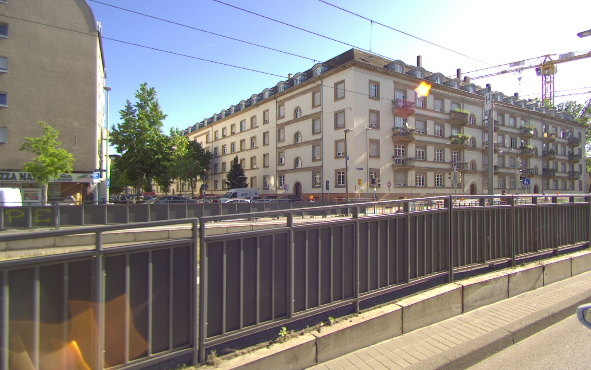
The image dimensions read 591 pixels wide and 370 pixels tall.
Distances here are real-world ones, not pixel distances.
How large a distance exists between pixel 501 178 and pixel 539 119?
1692 centimetres

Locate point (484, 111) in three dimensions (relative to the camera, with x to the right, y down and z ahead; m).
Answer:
(2.48, -0.96, 4.04)

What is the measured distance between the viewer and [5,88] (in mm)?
24447

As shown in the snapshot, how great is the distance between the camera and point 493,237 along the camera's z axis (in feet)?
13.3

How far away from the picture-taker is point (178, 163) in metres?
27.1

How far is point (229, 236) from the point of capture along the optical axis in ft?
32.1

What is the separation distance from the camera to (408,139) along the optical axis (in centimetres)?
3617

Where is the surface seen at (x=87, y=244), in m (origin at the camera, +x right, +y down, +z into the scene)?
(-6.08, 1.60, 8.77)

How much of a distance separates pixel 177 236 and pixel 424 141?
35.2 metres

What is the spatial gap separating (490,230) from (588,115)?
8555cm

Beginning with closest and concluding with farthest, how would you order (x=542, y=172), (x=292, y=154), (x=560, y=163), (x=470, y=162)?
(x=292, y=154), (x=470, y=162), (x=542, y=172), (x=560, y=163)

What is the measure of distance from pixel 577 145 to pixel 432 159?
156 feet

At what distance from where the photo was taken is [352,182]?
32409 millimetres

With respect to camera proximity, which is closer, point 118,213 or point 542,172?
point 118,213

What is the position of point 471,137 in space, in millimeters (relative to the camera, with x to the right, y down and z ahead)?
(25116, -6921, 43903)

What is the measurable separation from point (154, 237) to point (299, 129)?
102 ft

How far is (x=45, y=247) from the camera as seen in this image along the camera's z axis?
8.20m

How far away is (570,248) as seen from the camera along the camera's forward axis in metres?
5.33

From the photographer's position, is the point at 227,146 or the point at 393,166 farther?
the point at 227,146

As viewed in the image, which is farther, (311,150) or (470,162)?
(470,162)

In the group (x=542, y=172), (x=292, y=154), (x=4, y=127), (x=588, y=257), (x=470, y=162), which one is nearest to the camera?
(x=588, y=257)

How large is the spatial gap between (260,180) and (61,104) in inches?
1007

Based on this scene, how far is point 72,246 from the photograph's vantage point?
8443mm
